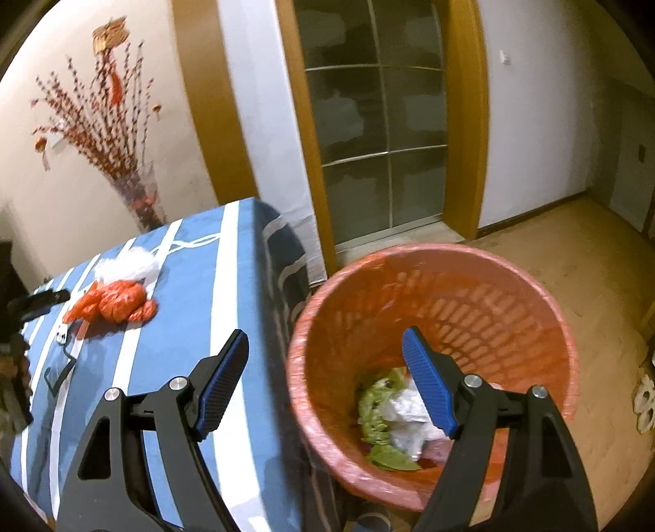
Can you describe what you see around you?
I see a table with a blue and white striped cloth, holding crumpled plastic bags and a vase of decorative branches. Beside it, on the floor, is a reddish-orange basket with some green and white items inside. A glass-paned door with a wooden frame is in the background, and my grippers are in the foreground.
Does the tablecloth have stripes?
Yes, blue and white ones.
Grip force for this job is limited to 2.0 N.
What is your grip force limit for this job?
2.0 N
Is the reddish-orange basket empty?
No, there are items inside.
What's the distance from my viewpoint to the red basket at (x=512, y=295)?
243 mm
